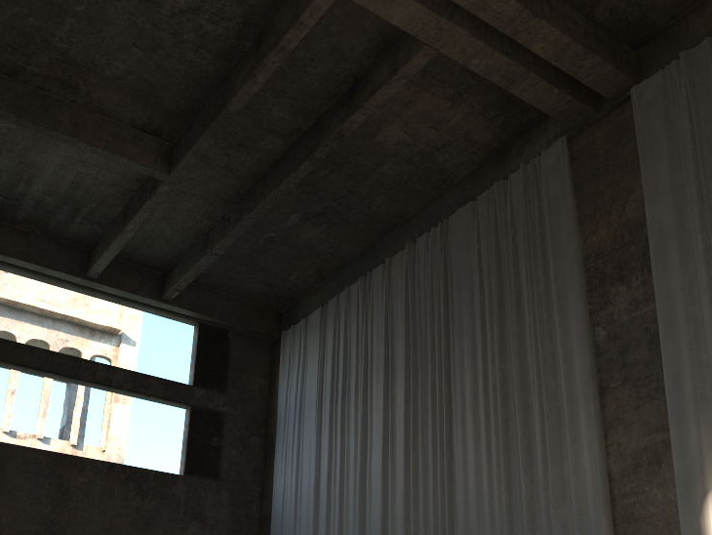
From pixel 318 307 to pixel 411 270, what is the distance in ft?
10.7

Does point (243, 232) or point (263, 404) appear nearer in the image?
point (243, 232)

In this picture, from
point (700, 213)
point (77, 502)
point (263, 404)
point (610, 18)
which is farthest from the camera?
point (263, 404)

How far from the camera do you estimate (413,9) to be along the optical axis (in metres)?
10.2

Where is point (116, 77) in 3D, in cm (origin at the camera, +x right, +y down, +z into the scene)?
(-319, -249, 1219)

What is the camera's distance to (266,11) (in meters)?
11.1

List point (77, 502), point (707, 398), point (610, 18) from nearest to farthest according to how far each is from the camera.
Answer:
point (707, 398) → point (610, 18) → point (77, 502)

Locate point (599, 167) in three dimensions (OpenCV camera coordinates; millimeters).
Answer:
(3162, -1286, 11276)

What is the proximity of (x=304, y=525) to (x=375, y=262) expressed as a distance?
15.7 feet

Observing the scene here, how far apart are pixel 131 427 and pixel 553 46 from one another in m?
35.6

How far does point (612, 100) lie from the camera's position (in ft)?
37.3

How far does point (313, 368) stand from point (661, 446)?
26.0 feet

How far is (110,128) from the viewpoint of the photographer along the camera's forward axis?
12873mm

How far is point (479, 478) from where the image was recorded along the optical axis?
11.0m

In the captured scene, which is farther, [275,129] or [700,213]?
[275,129]

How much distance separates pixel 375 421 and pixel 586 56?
6.24 m

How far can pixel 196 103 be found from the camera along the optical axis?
41.3 feet

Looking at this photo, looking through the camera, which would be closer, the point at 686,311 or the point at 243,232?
the point at 686,311

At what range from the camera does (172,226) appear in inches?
603

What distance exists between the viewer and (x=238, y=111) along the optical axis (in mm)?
11849

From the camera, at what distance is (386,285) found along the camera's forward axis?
1449 cm

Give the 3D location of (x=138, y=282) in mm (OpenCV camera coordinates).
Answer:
(-4041, 309, 16381)

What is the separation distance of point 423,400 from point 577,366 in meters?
3.02
